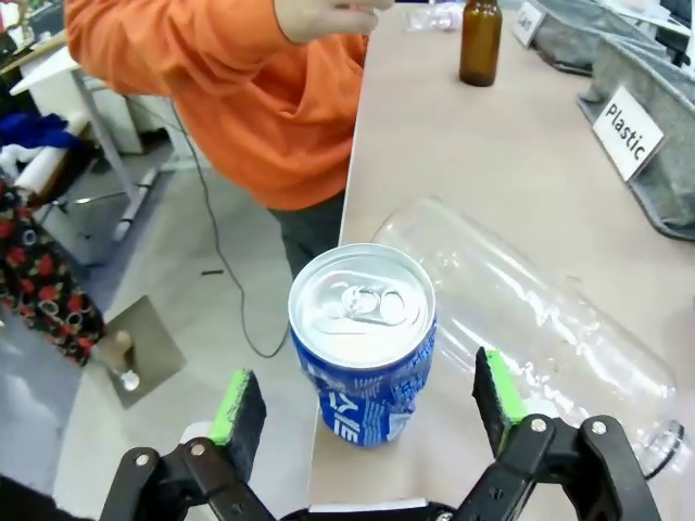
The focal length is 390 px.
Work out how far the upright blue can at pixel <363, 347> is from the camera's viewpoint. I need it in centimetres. About 12.5cm.
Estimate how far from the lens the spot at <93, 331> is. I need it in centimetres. About 101.5cm.
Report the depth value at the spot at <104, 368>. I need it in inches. About 47.9in.
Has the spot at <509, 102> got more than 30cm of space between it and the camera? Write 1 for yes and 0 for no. 1
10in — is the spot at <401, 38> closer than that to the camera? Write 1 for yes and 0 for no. 0
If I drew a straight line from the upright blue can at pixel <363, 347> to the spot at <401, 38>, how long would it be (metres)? About 0.660m.
